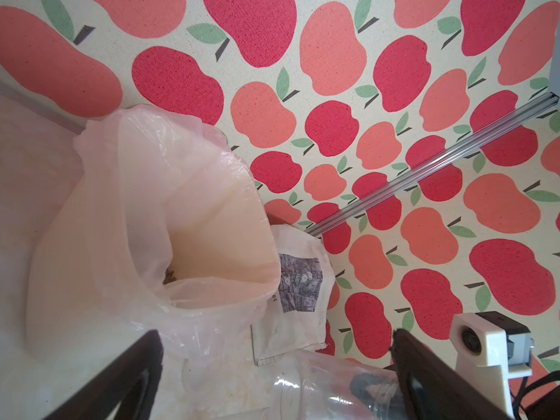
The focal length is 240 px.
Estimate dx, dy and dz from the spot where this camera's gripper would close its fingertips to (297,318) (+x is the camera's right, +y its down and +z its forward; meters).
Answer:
(0.047, 0.219, 0.530)

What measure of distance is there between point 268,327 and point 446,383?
0.583 m

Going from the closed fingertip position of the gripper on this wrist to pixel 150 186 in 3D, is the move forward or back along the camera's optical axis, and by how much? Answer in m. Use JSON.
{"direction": "forward", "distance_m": 0.111}

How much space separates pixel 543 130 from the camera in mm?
694

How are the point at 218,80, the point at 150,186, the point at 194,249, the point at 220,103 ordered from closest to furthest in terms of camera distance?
1. the point at 150,186
2. the point at 194,249
3. the point at 218,80
4. the point at 220,103

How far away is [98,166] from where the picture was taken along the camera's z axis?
18.6 cm

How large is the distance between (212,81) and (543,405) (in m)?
0.593

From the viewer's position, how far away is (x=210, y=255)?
39.1 centimetres

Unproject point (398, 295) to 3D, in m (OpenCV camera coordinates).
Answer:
(0.381, 0.258, 0.761)

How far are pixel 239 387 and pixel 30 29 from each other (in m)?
0.700

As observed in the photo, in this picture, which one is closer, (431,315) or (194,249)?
(194,249)

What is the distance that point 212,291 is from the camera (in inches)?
8.57

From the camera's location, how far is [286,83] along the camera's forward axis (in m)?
0.536

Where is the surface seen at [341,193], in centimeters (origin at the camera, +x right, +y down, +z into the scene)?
(23.3, -6.1, 89.0)

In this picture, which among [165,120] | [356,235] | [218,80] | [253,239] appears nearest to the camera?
[165,120]

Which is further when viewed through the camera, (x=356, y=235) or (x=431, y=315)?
(x=356, y=235)

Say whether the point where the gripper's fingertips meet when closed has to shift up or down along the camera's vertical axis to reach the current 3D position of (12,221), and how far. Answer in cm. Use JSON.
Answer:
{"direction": "up", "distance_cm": 3.4}

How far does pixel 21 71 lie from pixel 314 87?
0.556 m

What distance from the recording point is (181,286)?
19.7 cm

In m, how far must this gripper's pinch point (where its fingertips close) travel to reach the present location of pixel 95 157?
0.198

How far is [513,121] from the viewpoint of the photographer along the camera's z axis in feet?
2.401

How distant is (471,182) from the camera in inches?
29.76

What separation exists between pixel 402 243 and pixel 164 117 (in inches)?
31.78

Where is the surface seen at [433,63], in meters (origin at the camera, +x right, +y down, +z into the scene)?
(0.381, -0.341, 0.581)

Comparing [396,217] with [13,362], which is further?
[396,217]

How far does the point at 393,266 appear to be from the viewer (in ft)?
2.630

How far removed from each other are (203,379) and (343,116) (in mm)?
652
